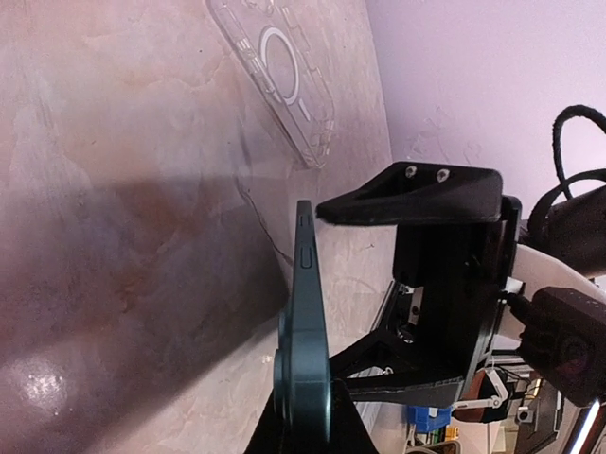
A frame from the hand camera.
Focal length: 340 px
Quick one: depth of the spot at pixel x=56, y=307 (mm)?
The spot at pixel x=56, y=307 sits about 75mm away.
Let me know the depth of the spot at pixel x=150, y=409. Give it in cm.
Its depth is about 10.0cm.
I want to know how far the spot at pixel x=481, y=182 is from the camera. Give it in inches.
Its depth is about 5.0in.
